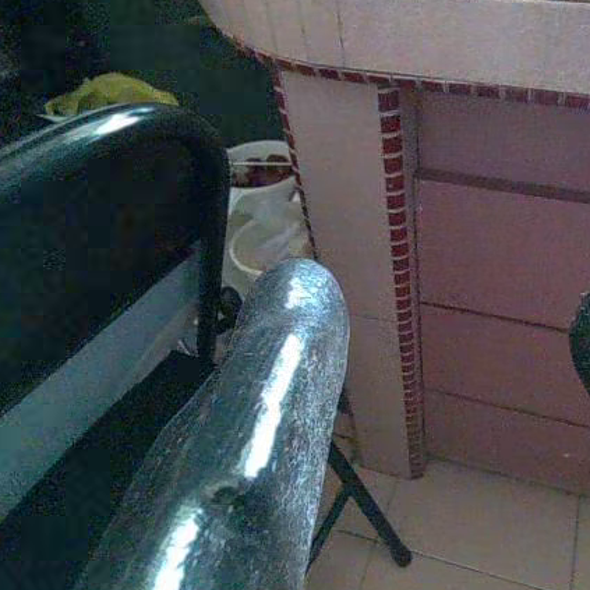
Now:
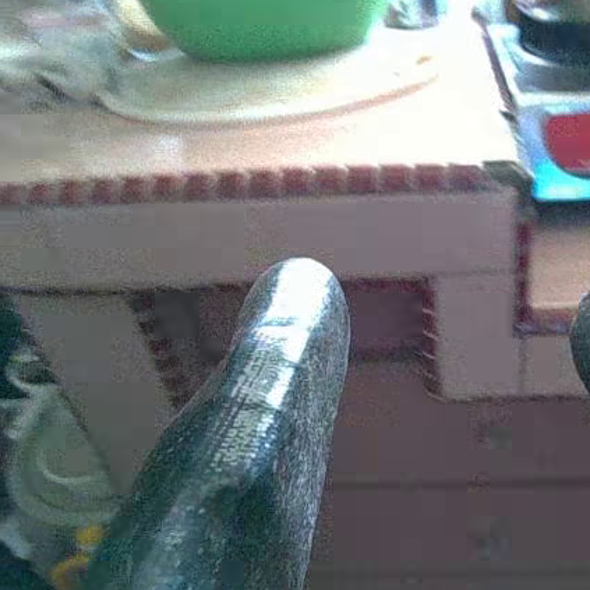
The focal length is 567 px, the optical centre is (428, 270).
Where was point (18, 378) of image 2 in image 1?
hidden
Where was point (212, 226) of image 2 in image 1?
[494, 23]
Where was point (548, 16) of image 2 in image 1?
out of view
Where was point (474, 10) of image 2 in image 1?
out of view
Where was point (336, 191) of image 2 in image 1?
out of view
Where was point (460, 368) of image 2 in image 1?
out of view
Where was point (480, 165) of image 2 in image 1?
out of view
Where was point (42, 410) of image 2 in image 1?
[235, 207]
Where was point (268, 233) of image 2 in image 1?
[546, 37]
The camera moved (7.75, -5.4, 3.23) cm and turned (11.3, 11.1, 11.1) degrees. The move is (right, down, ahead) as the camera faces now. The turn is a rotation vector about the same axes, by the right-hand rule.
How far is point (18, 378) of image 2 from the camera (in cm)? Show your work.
Match in image 1: hidden, so can't triangulate
Estimated depth ≈ 88.5 cm
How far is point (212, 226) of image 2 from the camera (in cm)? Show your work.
Match in image 1: (494, 23)
Lens distortion: small
Without the rotation = (494, 23) rotated by (-11.3, -11.1, -11.1) degrees = (348, 149)
Shift in x = 348 - 212 = 136 px
Pixels from centre = 348 - 428 = -80 px
Depth = (focal length · move right - pixels from centre · move ahead) / shift = (567 · 7.75 - (-80) · 3.23) / 136 = (4394.25 - (-258.4)) / 136 = 4652.65 / 136 = 34.2 cm
